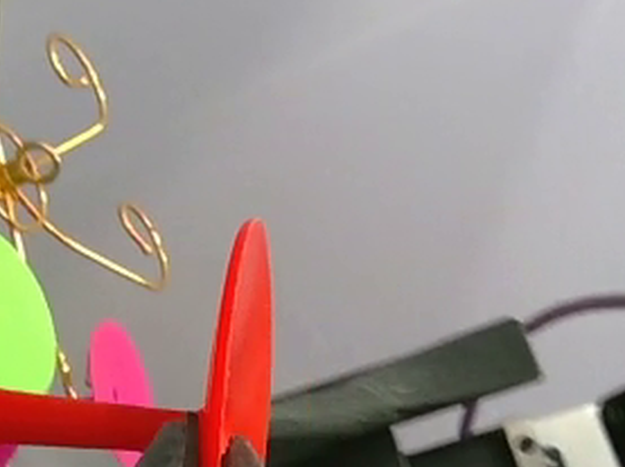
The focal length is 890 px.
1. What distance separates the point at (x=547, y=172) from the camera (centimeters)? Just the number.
78.6
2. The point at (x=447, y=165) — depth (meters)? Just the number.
0.809
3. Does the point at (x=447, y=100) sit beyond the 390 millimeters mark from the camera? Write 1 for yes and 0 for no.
1
